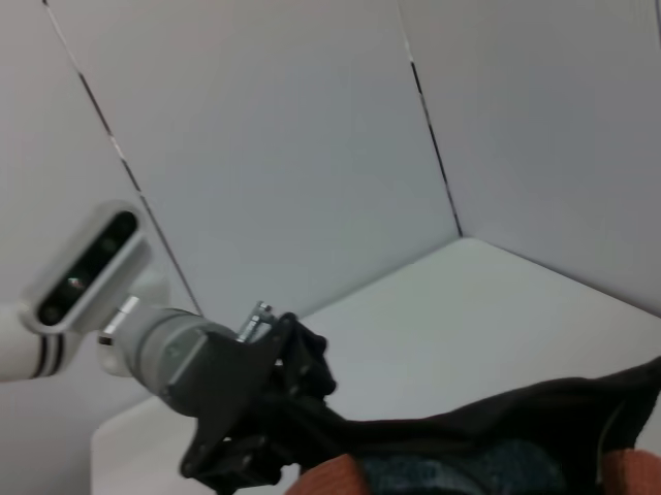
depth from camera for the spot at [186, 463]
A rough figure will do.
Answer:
26 centimetres
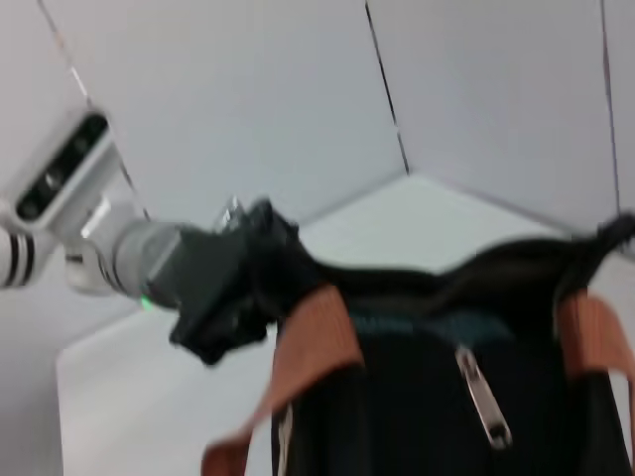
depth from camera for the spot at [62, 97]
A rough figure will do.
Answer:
73 centimetres
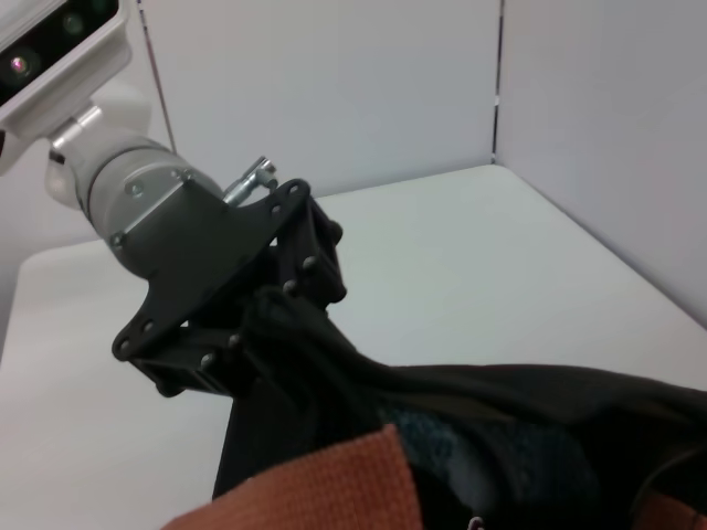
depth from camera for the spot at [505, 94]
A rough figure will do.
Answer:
83 centimetres
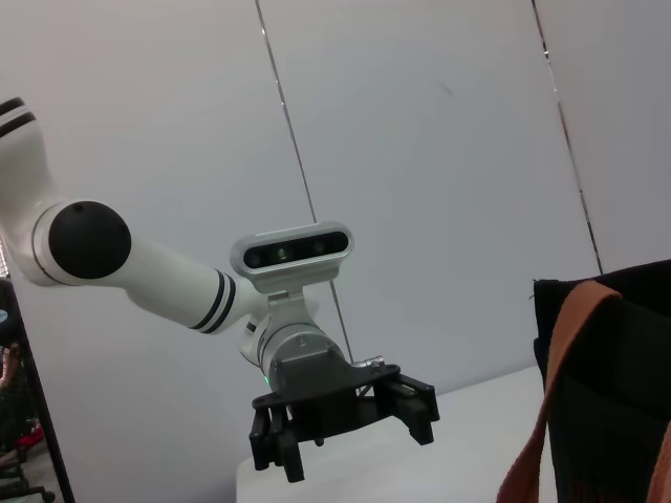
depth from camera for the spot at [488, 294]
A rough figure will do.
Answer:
92 centimetres
